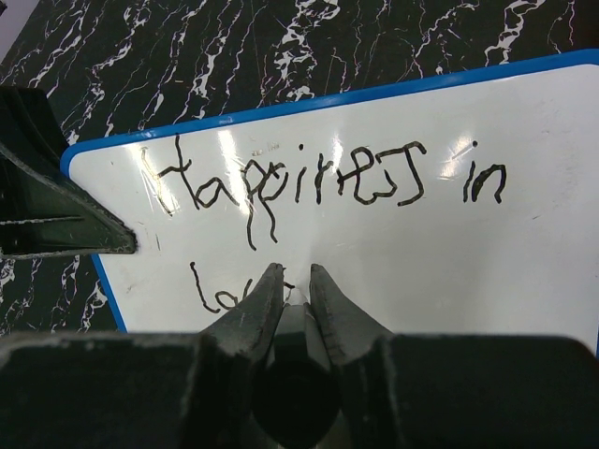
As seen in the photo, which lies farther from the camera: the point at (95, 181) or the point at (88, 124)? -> The point at (88, 124)
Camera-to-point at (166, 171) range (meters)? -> Approximately 0.211 meters
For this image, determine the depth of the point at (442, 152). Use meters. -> Approximately 0.175 meters
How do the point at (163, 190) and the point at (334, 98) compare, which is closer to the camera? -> The point at (334, 98)
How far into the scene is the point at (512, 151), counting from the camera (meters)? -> Approximately 0.169 meters
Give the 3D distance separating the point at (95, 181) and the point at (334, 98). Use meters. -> Approximately 0.153 meters
